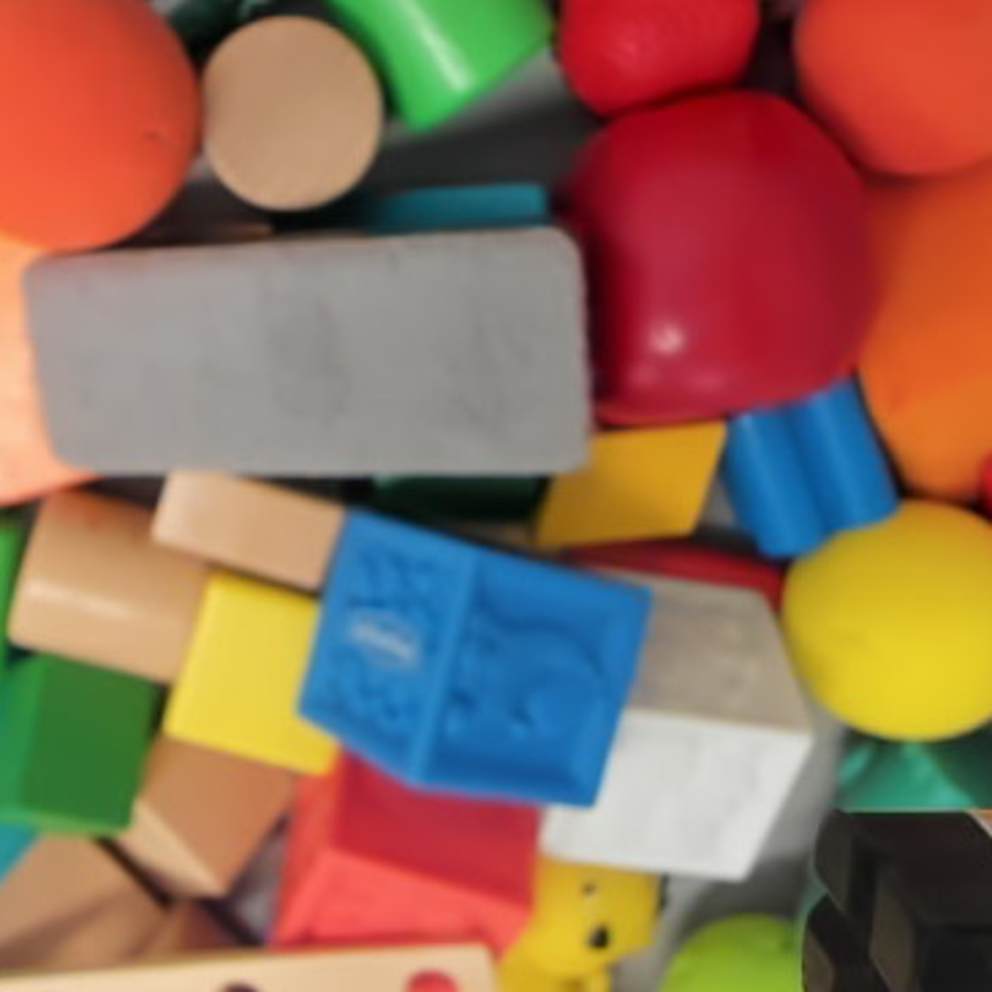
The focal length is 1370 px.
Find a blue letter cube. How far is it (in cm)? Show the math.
Location: (474, 667)
Opposite edges: (320, 629), (622, 711)
Size in the image = sqrt((622 - 320)^2 + (711 - 629)^2) = 313 px
Physical size ≈ 7.4 cm
Distance = focal length * physical size / size in the image = 1370 * 7.4 / 313 = 32.4 cm
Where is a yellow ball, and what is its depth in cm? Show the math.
Location: (914, 618)
Opposite edges: (869, 527), (966, 731)
Size in the image = sqrt((966 - 869)^2 + (731 - 527)^2) = 226 px
Physical size ≈ 5.6 cm
Distance = focal length * physical size / size in the image = 1370 * 5.6 / 226 = 33.9 cm
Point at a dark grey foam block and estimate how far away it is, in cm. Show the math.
Location: (346, 354)
Opposite edges: (39, 373), (585, 348)
Size in the image = sqrt((585 - 39)^2 + (373 - 348)^2) = 547 px
Physical size ≈ 12.5 cm
Distance = focal length * physical size / size in the image = 1370 * 12.5 / 547 = 31.3 cm
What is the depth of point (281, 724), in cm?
35.4
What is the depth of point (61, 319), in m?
0.314
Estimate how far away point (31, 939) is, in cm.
37.7
